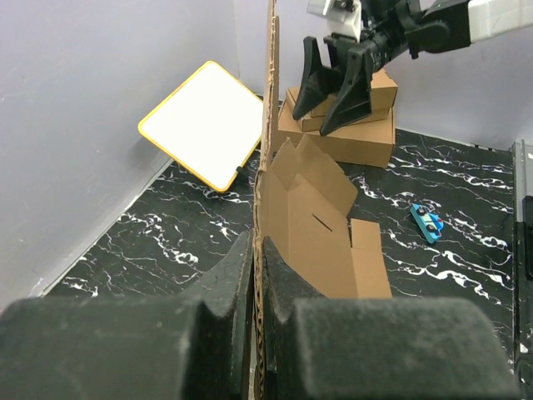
### Width across the white board, please. Report lengths in inches. Answer in JSON.
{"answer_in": 8.2}

### Using depth, how far is the cardboard seen at (384, 87) from the box seen at (361, 143) in inches? Answer in JSON.
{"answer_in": 4.8}

